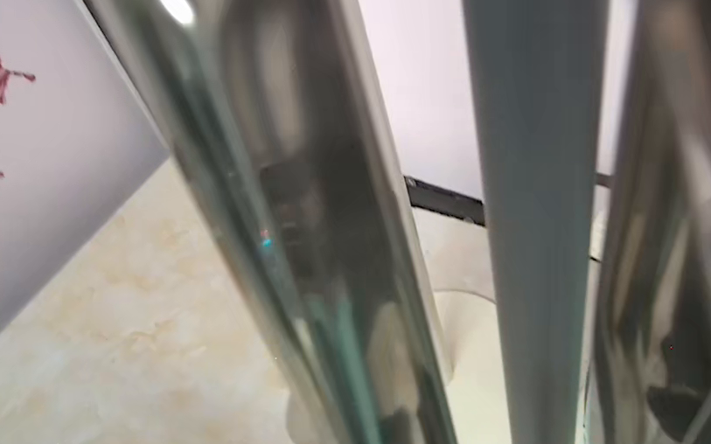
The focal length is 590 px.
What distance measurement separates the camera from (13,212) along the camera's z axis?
2.050 feet

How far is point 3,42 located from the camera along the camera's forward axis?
582mm

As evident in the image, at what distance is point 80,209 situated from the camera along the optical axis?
678 millimetres

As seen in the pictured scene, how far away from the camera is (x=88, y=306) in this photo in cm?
57.4

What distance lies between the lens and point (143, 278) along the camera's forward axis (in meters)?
0.581

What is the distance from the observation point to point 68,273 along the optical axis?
611 mm

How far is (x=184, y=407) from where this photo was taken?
1.578 ft
